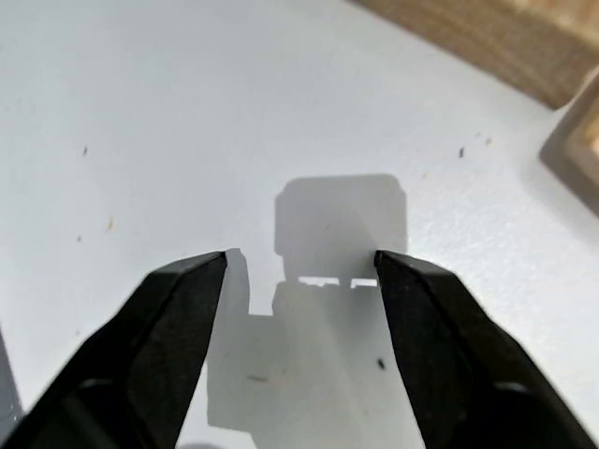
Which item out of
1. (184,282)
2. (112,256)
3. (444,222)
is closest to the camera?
(184,282)

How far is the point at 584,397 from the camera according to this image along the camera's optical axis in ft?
0.27

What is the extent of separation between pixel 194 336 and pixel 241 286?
3.4cm

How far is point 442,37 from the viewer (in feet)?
0.31

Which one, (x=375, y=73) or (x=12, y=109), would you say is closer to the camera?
(x=375, y=73)

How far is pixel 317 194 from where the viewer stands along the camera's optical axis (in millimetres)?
105

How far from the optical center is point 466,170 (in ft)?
0.31

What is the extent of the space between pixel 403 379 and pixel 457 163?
0.230 feet

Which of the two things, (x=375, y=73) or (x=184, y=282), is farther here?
(x=375, y=73)

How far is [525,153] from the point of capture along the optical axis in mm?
89

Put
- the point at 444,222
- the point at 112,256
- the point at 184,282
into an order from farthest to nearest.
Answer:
the point at 112,256 → the point at 444,222 → the point at 184,282

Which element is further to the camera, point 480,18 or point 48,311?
point 48,311

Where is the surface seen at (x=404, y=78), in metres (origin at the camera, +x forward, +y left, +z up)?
(0.098, -0.036, 0.056)

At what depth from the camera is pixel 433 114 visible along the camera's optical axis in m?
0.10

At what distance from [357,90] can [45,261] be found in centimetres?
15.8

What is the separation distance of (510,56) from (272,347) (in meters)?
0.12

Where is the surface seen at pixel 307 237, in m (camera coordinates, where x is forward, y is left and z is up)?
(0.106, -0.003, 0.001)

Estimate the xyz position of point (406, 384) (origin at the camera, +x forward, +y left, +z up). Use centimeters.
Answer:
(8.0, -3.0, -4.0)

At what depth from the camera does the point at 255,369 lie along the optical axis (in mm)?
109

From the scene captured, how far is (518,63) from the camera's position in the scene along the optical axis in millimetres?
85

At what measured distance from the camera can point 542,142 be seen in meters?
0.09

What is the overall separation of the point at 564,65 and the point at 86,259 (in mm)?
185

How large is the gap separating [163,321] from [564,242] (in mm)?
115
